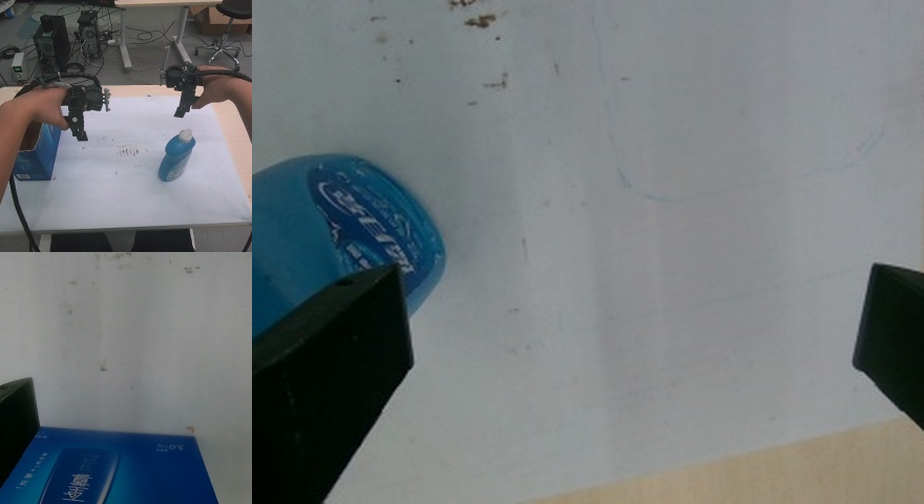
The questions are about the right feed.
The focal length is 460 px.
Question: What's the z-distance of the bottle at column 261, row 256 from the camera?
Answer: 4.7 inches

Question: Is the spot at pixel column 691, row 467 out past 27 inches from the camera? Write 1 for yes and 0 for no.
Answer: 0

Question: What is the direct line distance between the bottle at column 261, row 256 and the spot at pixel column 647, row 254?
Answer: 8.2 inches

Question: Range to the spot at pixel column 532, row 458?
Answer: 12.3 inches

Question: How far off is the spot at pixel column 645, row 324 from whoever took this picture?
Answer: 11.8 inches

